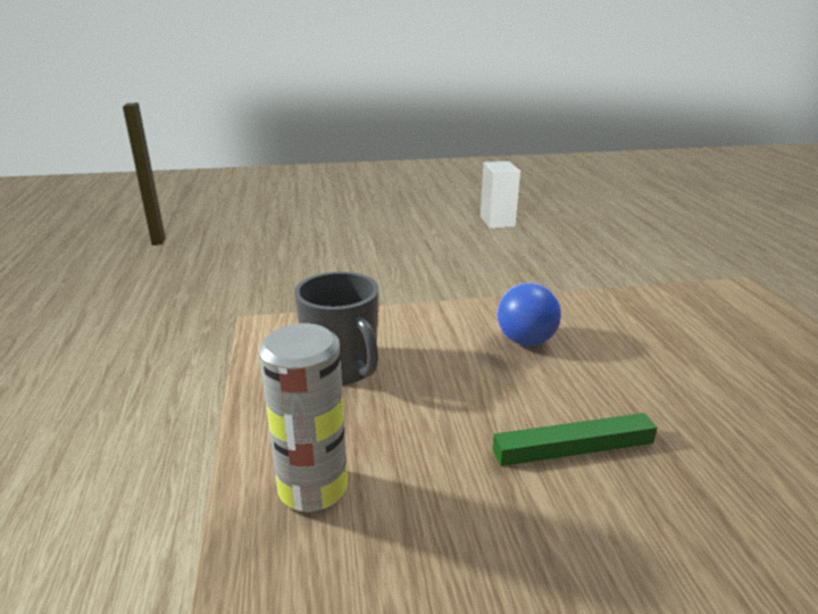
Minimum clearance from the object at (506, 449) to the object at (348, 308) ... 12 cm
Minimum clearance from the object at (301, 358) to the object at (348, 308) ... 9 cm
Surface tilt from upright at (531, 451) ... 1 deg
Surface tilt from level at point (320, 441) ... 90 deg
